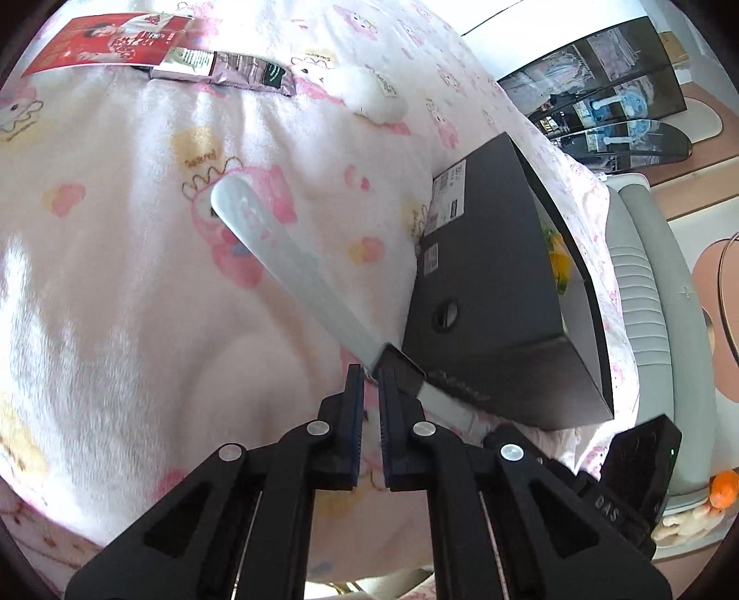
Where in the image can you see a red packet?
(106, 44)

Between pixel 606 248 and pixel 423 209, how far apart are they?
3.667 feet

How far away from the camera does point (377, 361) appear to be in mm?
154

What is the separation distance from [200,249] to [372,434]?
0.13 meters

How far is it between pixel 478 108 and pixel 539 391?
22.93 inches

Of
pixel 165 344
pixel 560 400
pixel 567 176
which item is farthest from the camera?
pixel 567 176

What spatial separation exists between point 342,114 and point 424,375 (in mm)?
222

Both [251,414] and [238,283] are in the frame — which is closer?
[251,414]

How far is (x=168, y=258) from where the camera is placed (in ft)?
0.32

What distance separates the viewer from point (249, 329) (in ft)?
0.39

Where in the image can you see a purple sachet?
(221, 69)

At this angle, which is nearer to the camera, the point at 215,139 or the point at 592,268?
the point at 215,139

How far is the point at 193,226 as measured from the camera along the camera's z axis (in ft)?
0.37

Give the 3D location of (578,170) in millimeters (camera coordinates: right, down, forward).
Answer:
(997, -620, 965)

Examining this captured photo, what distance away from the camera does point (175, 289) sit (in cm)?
9.7

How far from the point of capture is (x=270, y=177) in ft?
0.50

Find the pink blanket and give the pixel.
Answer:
(116, 285)

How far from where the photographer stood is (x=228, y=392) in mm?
99

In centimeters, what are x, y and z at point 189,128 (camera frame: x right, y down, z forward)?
(-10.7, -10.4, 12.1)

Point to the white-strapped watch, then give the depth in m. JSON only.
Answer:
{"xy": [295, 272], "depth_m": 0.134}

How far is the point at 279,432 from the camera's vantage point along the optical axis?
108 millimetres
